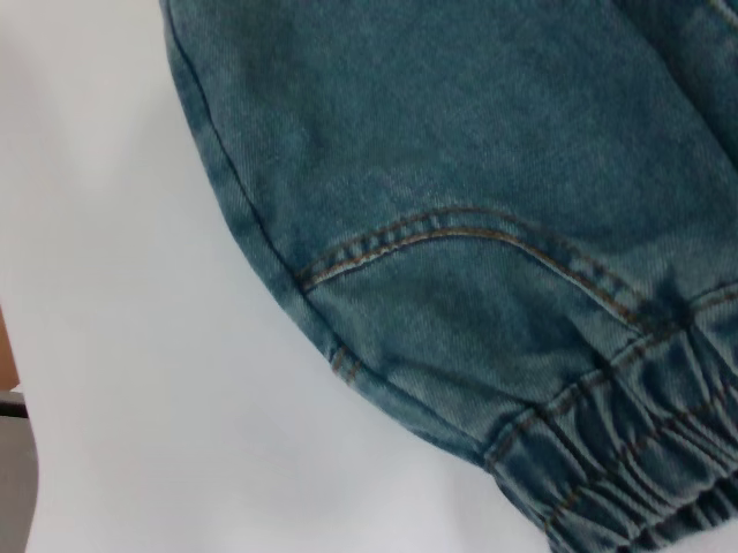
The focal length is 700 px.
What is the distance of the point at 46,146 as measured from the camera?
1.056 feet

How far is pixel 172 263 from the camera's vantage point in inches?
11.74

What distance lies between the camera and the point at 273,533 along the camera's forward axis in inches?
10.71

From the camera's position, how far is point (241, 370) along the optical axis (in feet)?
0.94

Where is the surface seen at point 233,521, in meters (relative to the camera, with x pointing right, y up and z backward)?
(-0.057, -0.096, -0.278)

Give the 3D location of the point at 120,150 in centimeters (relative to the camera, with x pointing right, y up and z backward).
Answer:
(-11.3, 5.7, -31.1)

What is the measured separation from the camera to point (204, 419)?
28.7 cm

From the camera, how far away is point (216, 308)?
0.953 feet

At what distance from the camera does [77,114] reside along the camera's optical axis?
32.0 cm

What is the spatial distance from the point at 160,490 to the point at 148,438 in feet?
0.07

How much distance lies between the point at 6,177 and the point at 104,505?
0.509ft

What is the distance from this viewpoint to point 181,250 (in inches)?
11.72

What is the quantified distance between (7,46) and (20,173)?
0.225ft

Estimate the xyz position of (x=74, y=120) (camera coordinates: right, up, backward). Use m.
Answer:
(-0.137, 0.072, -0.320)

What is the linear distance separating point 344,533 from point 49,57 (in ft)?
0.84

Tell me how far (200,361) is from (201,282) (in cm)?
3.3

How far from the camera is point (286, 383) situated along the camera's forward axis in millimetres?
280

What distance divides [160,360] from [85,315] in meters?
0.04
